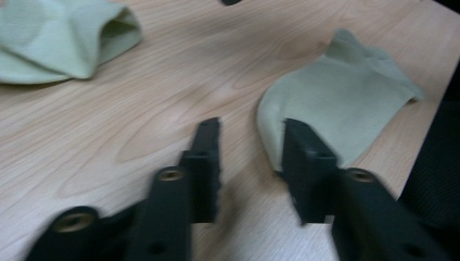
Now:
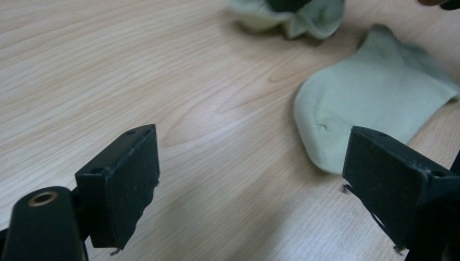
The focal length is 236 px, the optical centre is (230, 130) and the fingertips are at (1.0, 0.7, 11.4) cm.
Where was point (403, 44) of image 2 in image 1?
[365, 47]
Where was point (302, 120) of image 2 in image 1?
[265, 127]
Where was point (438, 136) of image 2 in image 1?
[400, 137]
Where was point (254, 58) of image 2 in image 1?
[217, 64]
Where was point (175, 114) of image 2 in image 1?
[132, 127]
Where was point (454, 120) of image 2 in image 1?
[414, 120]
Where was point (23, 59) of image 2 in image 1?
out of view
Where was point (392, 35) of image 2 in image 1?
[354, 39]
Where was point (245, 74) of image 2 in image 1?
[208, 81]
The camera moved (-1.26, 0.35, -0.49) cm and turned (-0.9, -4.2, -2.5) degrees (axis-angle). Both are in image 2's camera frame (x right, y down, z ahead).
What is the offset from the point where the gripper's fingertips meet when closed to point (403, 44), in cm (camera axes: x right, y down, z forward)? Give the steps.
In image 1: (365, 47)
Lens distortion: small
With the camera's turn undone = (365, 47) rotated by (0.9, 4.2, 2.5) degrees = (394, 45)
Disparity in x = 394 - 403 = -9 px, too small to triangulate
Estimated depth ~ 22.7 cm
Right of the camera ~ 16.8 cm
Down from the camera ~ -8.4 cm
Offset = (right, down, depth) - fingertips = (16.8, -8.4, 22.7) - (1.0, 0.7, 11.4) = (15.8, -9.1, 11.3) cm
Is that point where the fingertips would close? no
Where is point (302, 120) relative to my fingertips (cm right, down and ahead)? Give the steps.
In image 1: (265, 127)
Lens distortion: small
With the camera's turn undone = (265, 127) rotated by (0.9, 4.2, 2.5) degrees = (283, 125)
Disparity in x = 283 - 302 = -19 px
Pixels from centre = 283 - 230 = 53 px
Depth = (focal length * move right - pixels from centre * move ahead) / disparity = (236 * (-1.26) - 53 * (-0.49)) / (-19) = (-297.36 - (-25.97)) / (-19) = -271.39 / (-19) = 14.3 cm
Right of the camera = (x - centre x) * depth / focal length = (302 - 230) * 14.3 / 236 = 4.4 cm
Down from the camera = (y - centre y) * depth / focal length = (120 - 130) * 14.3 / 236 = -0.6 cm
Offset = (right, down, depth) - fingertips = (4.4, -0.6, 14.3) - (1.0, 0.7, 11.4) = (3.4, -1.3, 2.9) cm
Is that point where the fingertips would close? no
